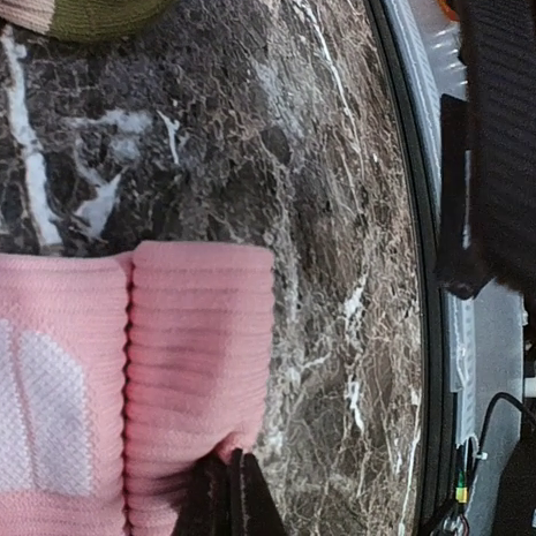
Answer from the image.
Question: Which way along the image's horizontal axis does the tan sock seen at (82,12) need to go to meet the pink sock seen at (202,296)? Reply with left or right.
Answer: Right.

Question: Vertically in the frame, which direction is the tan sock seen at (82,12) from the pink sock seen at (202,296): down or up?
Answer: Up.

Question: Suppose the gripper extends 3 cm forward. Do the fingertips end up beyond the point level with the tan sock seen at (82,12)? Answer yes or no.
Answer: No.

